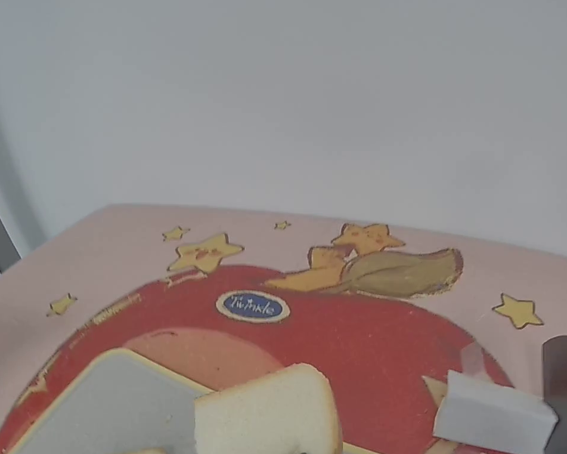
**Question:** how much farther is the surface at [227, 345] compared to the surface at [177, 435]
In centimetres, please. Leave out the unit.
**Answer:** 10.4

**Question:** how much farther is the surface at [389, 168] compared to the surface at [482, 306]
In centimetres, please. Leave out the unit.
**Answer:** 9.0

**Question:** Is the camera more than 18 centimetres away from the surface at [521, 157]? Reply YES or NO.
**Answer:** YES

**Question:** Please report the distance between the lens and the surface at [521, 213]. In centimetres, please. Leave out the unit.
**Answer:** 31.5

